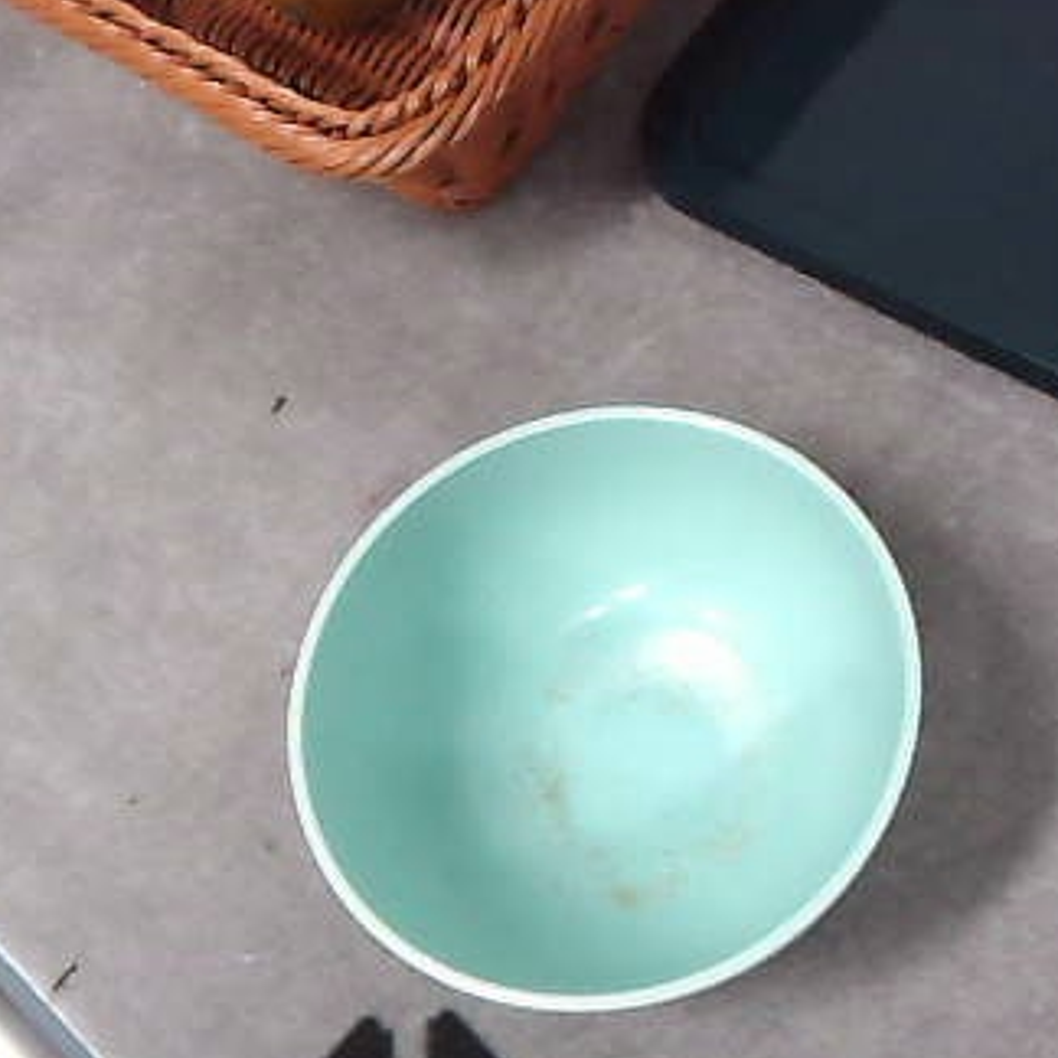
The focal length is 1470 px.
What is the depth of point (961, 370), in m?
0.331
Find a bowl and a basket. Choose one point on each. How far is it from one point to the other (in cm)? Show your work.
Bowl: at (605, 697), depth: about 33.4 cm
Basket: at (429, 102), depth: about 32.9 cm
Gap in the image plane: about 13.8 cm
Depth gap = 33.4 - 32.9 = 0.5 cm
Straight-line distance = sqrt(gap in the image plane^2 + depth gap^2) = sqrt(13.8^2 + 0.5^2) = 13.8 cm
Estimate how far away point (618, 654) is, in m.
0.335
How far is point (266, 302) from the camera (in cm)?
40.7
